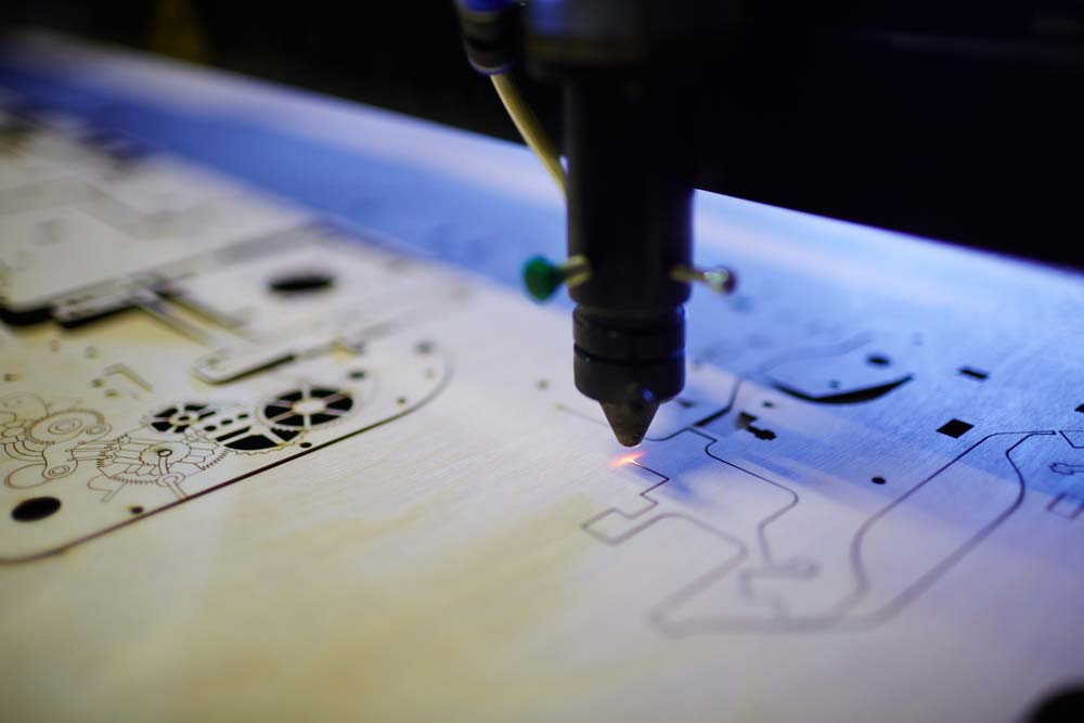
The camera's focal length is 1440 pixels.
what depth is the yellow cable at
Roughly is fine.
about 34 centimeters
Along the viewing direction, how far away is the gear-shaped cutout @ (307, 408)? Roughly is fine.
about 38 centimeters
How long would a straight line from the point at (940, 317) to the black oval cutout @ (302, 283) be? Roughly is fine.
about 20 centimeters
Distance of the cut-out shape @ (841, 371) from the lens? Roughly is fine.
about 39 centimeters
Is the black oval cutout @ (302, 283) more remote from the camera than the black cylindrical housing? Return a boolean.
true
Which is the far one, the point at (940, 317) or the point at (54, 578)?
the point at (940, 317)
